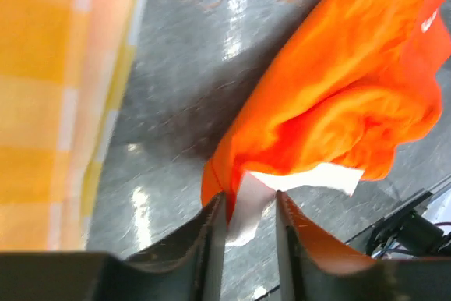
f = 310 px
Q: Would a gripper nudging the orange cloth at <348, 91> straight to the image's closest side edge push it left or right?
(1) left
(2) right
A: (2) right
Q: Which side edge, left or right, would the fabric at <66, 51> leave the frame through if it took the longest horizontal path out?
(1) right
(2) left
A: (1) right
